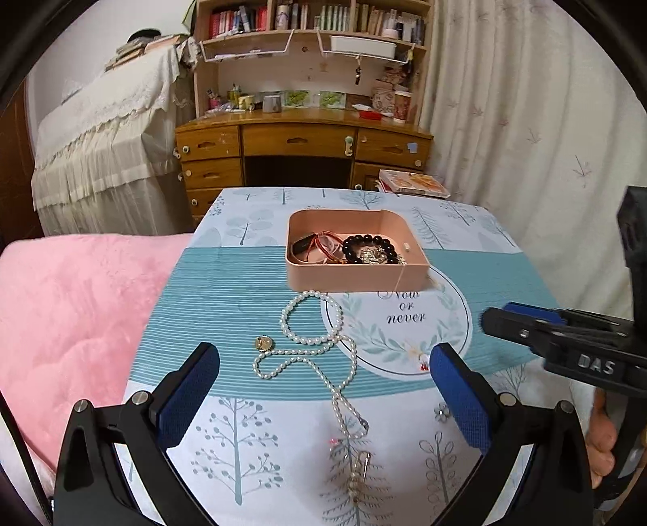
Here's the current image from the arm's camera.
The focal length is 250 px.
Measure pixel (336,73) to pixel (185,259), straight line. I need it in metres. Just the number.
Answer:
1.420
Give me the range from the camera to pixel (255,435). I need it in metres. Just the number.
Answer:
0.185
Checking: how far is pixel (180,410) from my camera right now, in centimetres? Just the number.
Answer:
6.8
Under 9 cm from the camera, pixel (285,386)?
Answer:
No.
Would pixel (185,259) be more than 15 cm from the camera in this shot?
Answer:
Yes.
